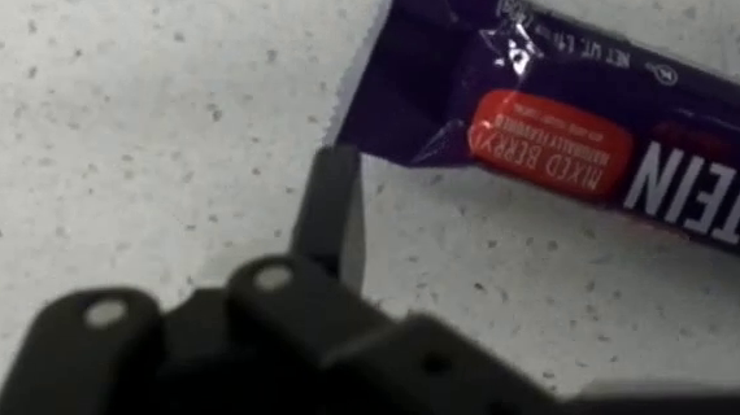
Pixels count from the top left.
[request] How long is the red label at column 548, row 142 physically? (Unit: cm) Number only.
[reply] 3.6
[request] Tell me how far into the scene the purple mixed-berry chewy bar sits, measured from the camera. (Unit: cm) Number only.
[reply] 21.1
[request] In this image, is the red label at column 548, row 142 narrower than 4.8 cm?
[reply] yep
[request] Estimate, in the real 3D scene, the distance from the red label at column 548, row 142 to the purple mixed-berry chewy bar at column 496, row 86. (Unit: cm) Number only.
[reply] 1.7
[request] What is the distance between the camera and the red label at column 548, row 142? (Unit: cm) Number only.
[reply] 21.2
